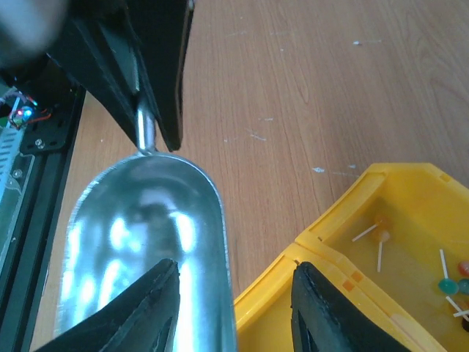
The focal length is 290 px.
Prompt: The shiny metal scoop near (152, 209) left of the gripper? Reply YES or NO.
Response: YES

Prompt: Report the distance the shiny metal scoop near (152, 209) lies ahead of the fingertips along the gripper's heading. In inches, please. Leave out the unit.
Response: 1.4

